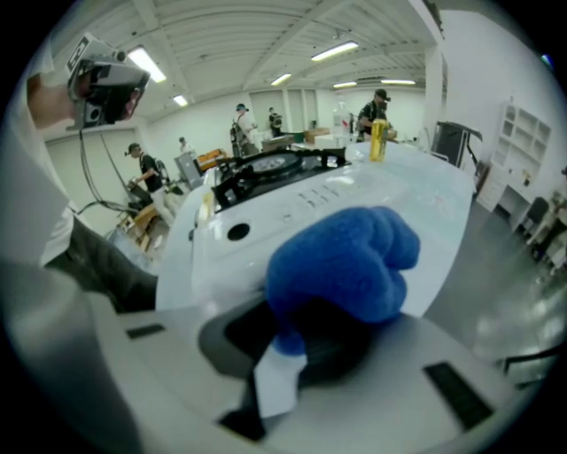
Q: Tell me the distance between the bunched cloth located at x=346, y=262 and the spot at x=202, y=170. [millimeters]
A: roughly 5452 millimeters
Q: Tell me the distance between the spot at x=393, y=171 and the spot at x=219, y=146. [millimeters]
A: roughly 5860 millimeters
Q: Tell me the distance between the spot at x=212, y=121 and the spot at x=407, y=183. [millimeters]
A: roughly 6000 millimeters
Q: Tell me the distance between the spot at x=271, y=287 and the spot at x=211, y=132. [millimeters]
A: roughly 5990 millimeters
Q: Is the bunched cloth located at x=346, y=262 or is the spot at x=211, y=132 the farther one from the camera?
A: the spot at x=211, y=132
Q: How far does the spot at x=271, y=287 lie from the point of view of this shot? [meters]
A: roughly 0.083 meters
